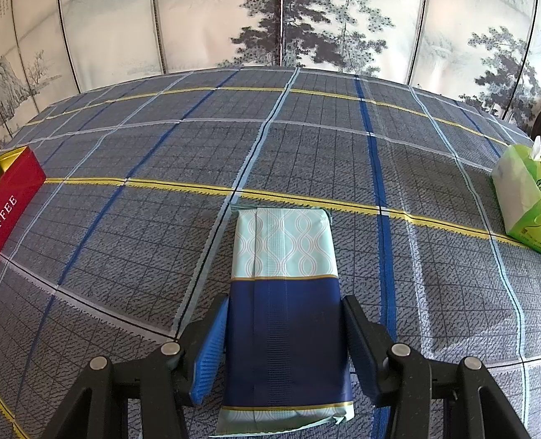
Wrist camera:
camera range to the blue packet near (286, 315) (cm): 10.3
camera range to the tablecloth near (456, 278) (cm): 12.6
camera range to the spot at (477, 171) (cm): 20.6
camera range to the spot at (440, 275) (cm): 12.9
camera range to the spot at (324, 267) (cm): 11.9
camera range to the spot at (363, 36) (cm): 66.9
